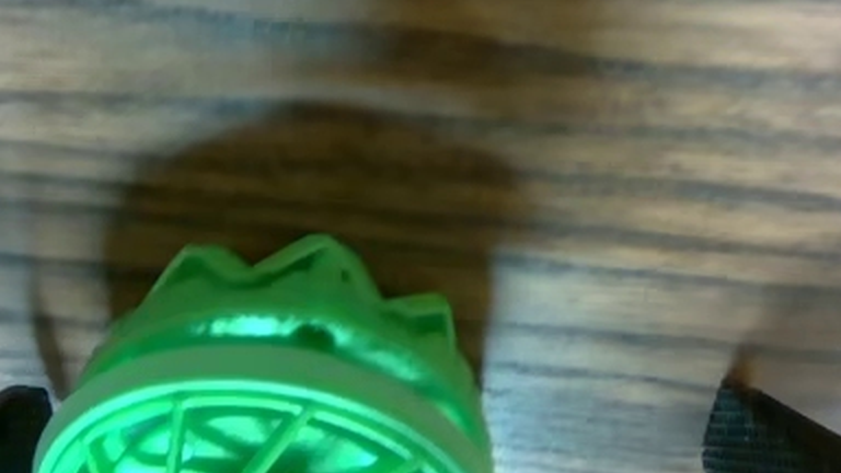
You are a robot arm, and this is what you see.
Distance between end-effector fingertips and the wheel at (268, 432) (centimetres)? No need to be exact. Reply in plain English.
From the fingertips, the distance to the wheel at (268, 432) comes to 3 centimetres.

